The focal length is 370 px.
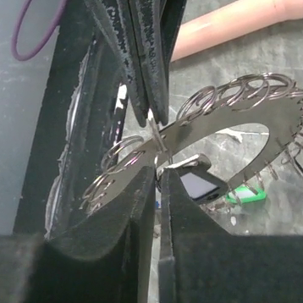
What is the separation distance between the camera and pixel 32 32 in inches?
20.11

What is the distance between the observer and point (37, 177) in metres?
0.442

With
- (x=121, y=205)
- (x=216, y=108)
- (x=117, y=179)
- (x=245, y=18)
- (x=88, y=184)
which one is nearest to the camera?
(x=121, y=205)

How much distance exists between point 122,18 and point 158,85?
0.027m

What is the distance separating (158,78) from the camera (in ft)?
0.433

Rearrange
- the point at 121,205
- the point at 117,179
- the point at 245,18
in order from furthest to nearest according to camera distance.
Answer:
the point at 245,18
the point at 117,179
the point at 121,205

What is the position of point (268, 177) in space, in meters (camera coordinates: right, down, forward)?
(0.108, 0.024, 0.335)

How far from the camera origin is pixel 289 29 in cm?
35.9

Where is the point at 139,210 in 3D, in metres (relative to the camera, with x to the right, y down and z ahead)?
(-0.003, 0.015, 0.097)

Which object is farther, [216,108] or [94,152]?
[94,152]

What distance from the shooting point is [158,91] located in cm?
13.4

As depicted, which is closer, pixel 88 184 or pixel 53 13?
pixel 88 184

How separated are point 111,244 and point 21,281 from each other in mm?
41

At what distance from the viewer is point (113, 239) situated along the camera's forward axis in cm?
7.7

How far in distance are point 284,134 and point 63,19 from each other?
0.401 meters

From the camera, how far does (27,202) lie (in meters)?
0.439

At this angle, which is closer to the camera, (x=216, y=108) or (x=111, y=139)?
(x=216, y=108)

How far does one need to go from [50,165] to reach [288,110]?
33.0 centimetres

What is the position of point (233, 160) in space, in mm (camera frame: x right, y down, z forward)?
(79, 8, 353)

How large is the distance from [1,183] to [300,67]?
0.371 meters

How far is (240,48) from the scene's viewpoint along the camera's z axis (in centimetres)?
37.7

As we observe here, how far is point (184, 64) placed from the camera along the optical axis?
1.312 ft

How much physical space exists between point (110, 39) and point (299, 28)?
28.9cm
